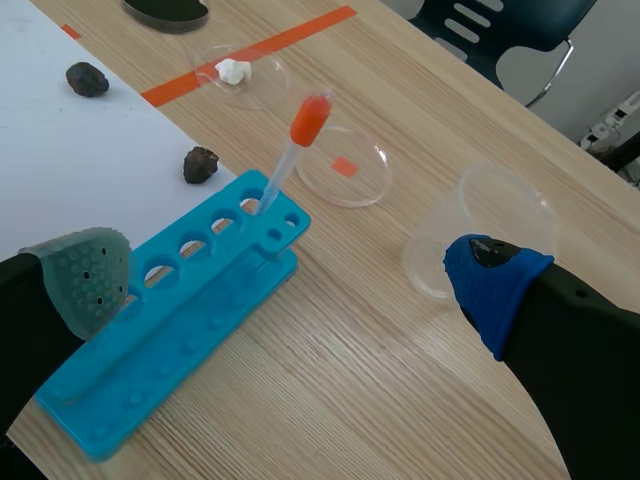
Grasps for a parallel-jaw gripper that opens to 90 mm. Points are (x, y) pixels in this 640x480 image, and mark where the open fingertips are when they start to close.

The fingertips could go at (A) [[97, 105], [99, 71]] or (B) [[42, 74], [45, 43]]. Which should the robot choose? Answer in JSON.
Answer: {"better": "A", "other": "misses"}

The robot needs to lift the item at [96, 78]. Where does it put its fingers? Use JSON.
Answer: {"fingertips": [[79, 110], [95, 64]]}

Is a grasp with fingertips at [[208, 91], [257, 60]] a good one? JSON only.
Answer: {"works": true}

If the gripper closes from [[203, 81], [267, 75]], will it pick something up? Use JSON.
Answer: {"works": true}

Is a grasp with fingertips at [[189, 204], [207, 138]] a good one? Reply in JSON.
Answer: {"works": true}

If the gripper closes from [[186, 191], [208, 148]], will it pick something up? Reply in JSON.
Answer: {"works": true}

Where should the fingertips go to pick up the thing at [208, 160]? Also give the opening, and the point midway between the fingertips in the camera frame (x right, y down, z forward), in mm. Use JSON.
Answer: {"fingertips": [[169, 167], [231, 173]], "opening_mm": 47, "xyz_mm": [-98, -53, 307]}

